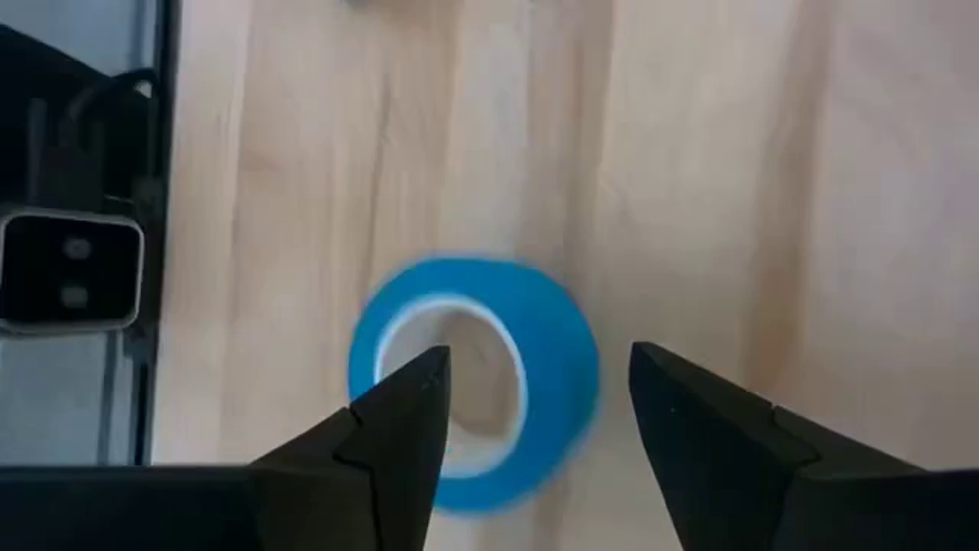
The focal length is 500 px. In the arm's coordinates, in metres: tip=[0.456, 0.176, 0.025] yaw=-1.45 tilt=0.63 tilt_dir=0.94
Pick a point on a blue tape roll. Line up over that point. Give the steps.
Blue tape roll: pixel (476, 401)
Where the gripper would land: (541, 362)
Gap right in the image ≈ -0.028 m
Gap up in the image ≈ -0.015 m
Image right, in the arm's axes = (cos(yaw), sin(yaw)) = (cos(-1.45), sin(-1.45)) = (0.121, -0.993)
Image up, in the arm's axes = (-sin(yaw), cos(yaw)) = (0.993, 0.121)
Move = gap right × image right + gap up × image up = -0.028 × (0.121, -0.993) + (-0.015) × (0.993, 0.121) = (-0.018, 0.026) m
Goal = tip + move = (0.456, 0.176) + (-0.018, 0.026) = (0.438, 0.202) m
Distance to move = √((-0.018)² + 0.026²) = 0.032 m
Lined up to begin with (within 0.02 m)? 0.032 ≥ 0.02, so no
